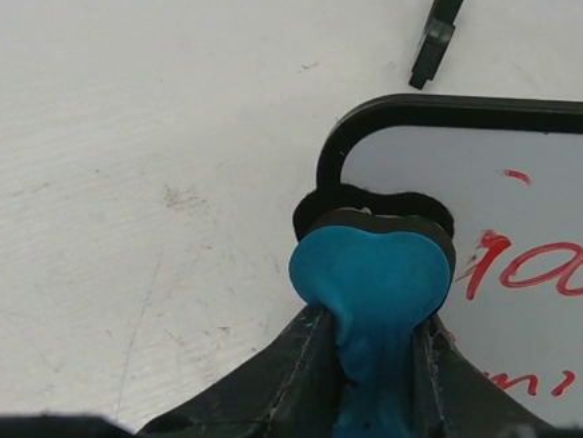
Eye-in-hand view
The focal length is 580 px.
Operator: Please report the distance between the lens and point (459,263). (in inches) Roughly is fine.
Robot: 5 inches.
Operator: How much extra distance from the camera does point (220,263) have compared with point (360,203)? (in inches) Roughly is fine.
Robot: 6 inches.
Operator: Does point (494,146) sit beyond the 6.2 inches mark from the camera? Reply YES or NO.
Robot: NO.
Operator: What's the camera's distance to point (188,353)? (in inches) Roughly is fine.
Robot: 11 inches.
